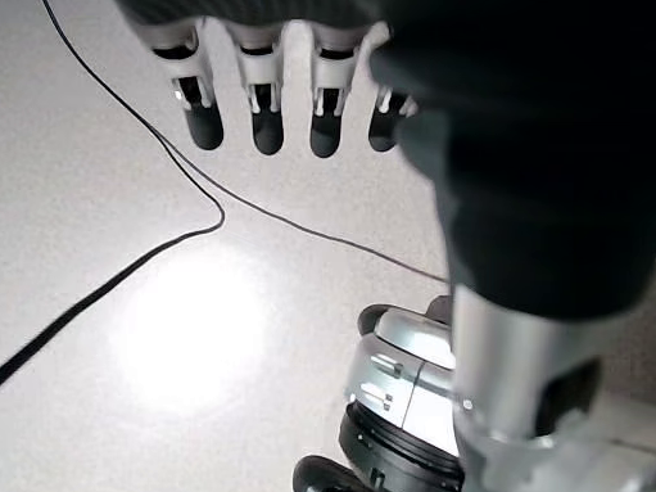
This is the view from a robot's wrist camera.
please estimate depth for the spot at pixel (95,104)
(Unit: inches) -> 27.1
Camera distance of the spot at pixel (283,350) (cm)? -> 57.9
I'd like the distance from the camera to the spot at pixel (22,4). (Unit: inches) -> 29.4
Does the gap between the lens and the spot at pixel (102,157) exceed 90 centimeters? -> no
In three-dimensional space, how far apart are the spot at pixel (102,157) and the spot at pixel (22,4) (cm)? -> 36.1
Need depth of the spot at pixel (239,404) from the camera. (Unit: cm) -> 56.2
